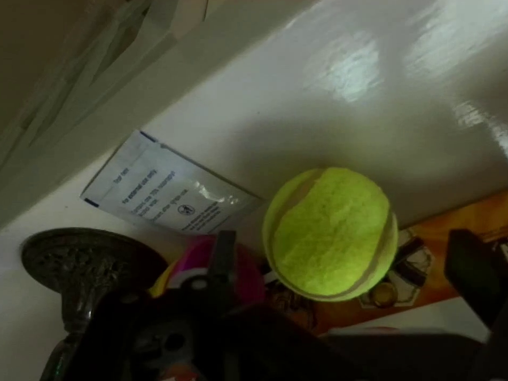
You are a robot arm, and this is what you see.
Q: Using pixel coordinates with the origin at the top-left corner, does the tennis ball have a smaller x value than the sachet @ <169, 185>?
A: no
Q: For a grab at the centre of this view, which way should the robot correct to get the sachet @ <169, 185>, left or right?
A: left
